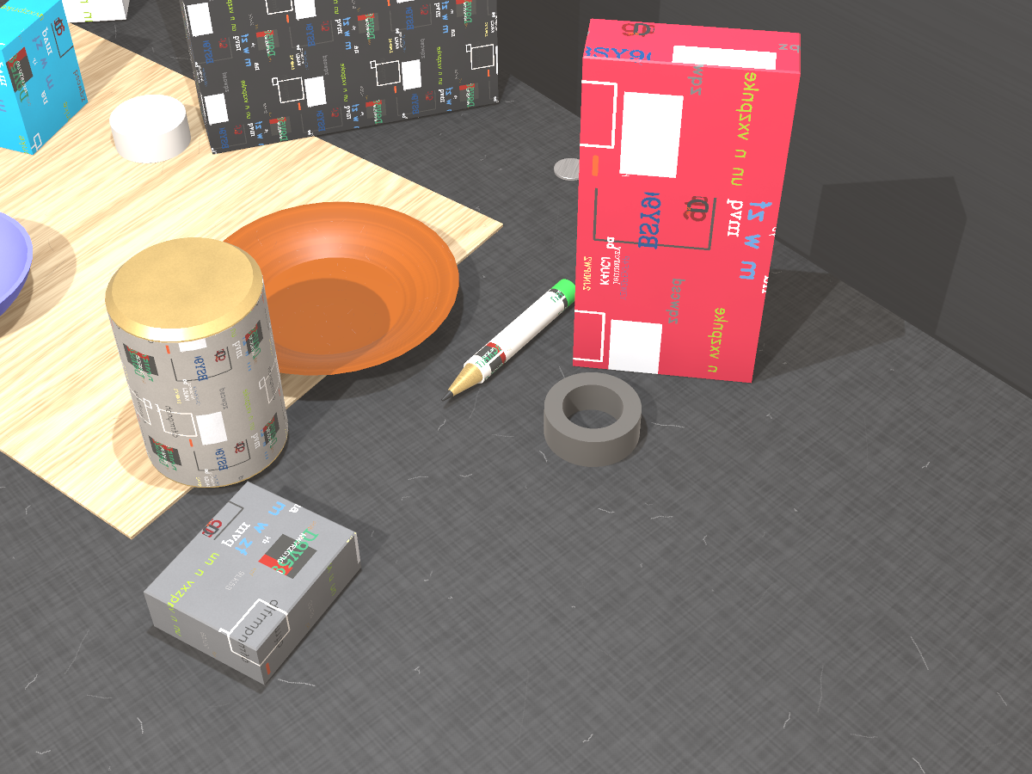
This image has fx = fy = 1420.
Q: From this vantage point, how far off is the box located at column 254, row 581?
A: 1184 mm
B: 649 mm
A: B: 649 mm
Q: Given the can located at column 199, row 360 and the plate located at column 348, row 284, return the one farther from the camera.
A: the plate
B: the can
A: A: the plate
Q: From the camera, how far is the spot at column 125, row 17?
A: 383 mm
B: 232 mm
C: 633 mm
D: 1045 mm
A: D: 1045 mm
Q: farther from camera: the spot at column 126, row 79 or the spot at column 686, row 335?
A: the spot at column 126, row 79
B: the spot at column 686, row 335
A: A: the spot at column 126, row 79
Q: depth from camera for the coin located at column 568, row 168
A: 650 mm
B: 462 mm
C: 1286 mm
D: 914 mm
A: D: 914 mm
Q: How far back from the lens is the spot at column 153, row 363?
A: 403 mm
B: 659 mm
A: B: 659 mm
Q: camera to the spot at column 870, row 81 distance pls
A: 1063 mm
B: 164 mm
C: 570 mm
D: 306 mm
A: A: 1063 mm
